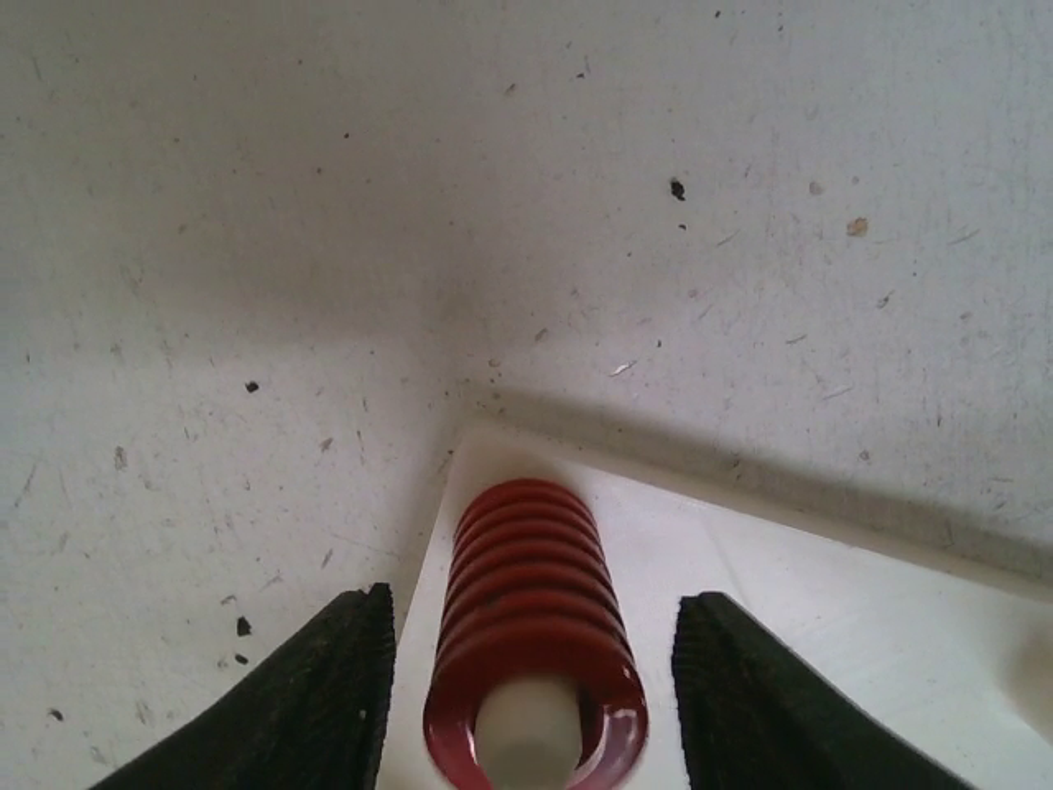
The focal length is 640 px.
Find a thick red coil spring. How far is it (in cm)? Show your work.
Position in the image: (532, 604)
Edge pixels: (440, 634), (626, 634)
Size in pixels = 626 − 440 = 186 px
Physical size ≈ 2.6 cm
Depth = focal length × physical size / size in pixels = 640 × 2.6 / 186 = 8.9 cm
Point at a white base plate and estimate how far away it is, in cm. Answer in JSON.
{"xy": [938, 642], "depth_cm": 14.2}
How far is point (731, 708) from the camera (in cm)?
7.8
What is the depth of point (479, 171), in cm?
12.7
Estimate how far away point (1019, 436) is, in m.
0.143
